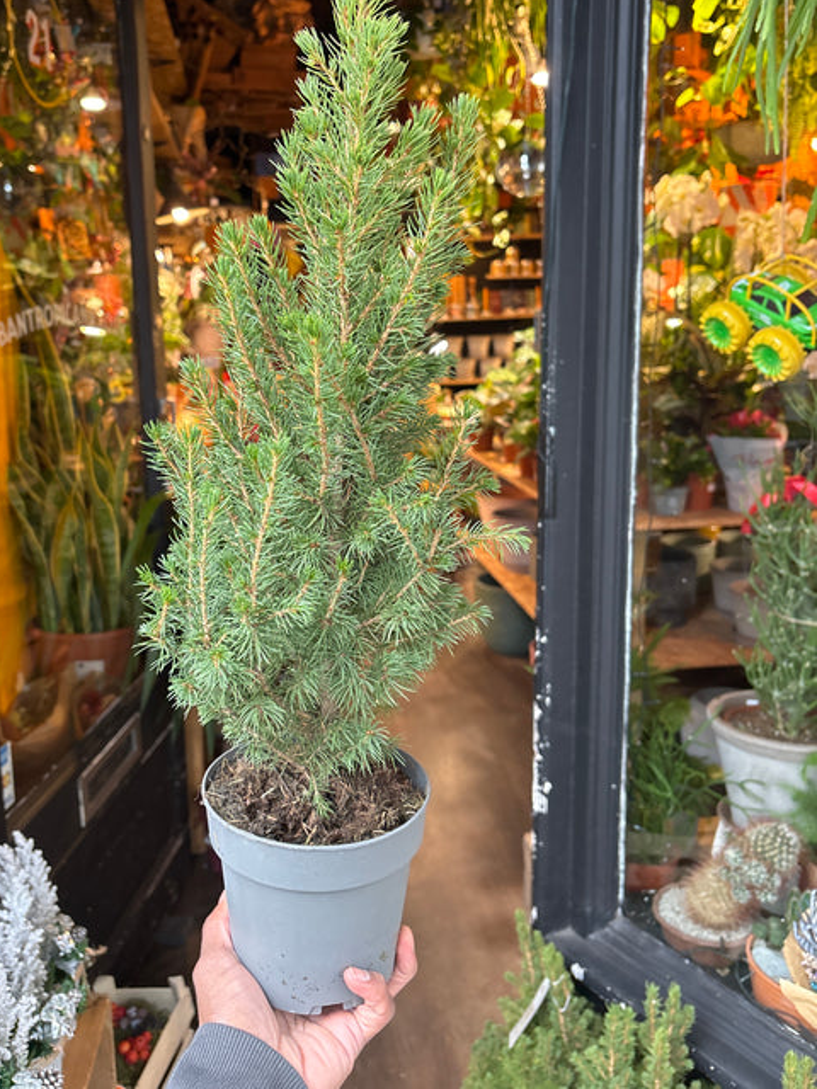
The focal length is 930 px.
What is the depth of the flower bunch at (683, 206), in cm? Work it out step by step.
Edges: (653, 206), (722, 206)
Real span ≈ 13.1 cm
Apparent span = 722 − 653 = 69 px
Depth = focal length × real span ÷ apparent span = 930 × 13.1 ÷ 69 = 176.6 cm
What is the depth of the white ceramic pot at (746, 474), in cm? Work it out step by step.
Edges: (745, 436), (745, 515)
Real span ≈ 16.5 cm
Apparent span = 515 − 436 = 79 px
Depth = focal length × real span ÷ apparent span = 930 × 16.5 ÷ 79 = 194.2 cm
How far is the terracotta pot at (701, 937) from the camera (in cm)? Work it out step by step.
Edges: (652, 902), (743, 955)
Real span ≈ 16.9 cm
Apparent span = √((743 − 652)² + (955 − 902)²) = 105 px
Depth = focal length × real span ÷ apparent span = 930 × 16.9 ÷ 105 = 149.7 cm
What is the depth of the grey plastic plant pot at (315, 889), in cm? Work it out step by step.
Edges: (409, 755), (277, 1009)
Real span ≈ 26.1 cm
Apparent span = √((409 − 277)² + (1009 − 755)²) = 286 px
Depth = focal length × real span ÷ apparent span = 930 × 26.1 ÷ 286 = 84.9 cm
